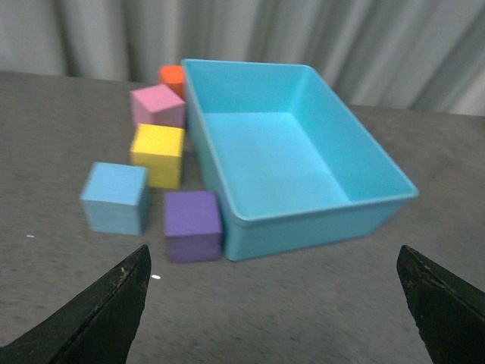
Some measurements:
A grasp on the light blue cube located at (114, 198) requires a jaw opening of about seven centimetres.
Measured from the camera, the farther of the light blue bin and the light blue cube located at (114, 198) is the light blue bin.
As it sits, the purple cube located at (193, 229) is six centimetres tall.
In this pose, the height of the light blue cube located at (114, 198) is six centimetres.
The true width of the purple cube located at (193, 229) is six centimetres.
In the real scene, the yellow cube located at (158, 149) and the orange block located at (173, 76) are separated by twenty centimetres, point to point.
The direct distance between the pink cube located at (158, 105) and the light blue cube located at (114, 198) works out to eighteen centimetres.
